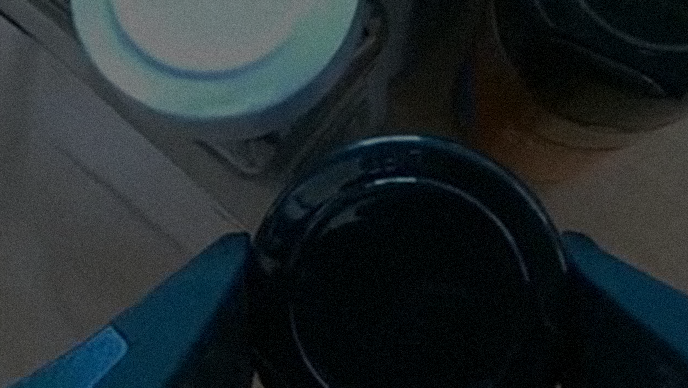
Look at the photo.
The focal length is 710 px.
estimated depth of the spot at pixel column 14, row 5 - 26.8 centimetres.
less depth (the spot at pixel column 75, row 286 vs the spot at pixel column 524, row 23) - The spot at pixel column 524, row 23.
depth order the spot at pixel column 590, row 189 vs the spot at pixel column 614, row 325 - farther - The spot at pixel column 590, row 189.
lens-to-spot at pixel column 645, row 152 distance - 20.6 centimetres.
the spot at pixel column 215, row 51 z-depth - 10.4 centimetres.
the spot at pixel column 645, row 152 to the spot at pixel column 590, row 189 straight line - 2.0 centimetres.
